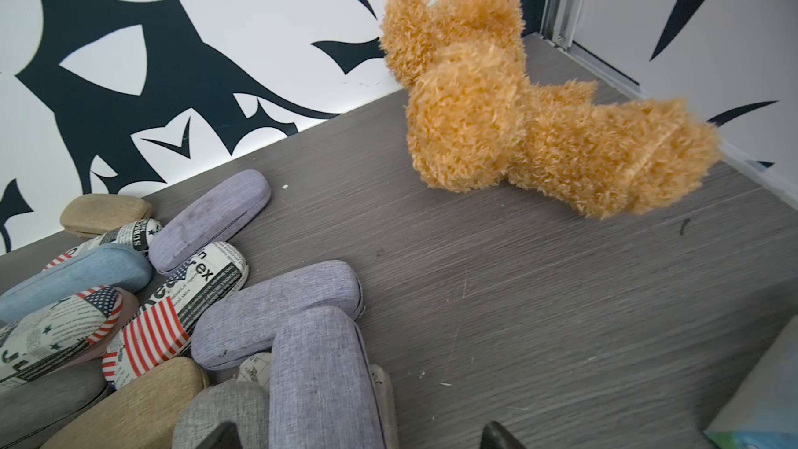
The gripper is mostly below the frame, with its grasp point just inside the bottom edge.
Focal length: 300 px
Relative to the gripper, the lilac fabric-covered case at [222, 211] is on the left.
To point right at the orange teddy bear at [612, 158], I need to shift 15.8 centimetres to the right and 6.1 centimetres up.
Along the tool axis, the orange teddy bear at [612, 158] sits beyond the tool tip by 13.7 centimetres.
Depth-wise, along the approach, the lilac fabric-covered case at [222, 211] lies in front of the fingers by 26.6 centimetres.
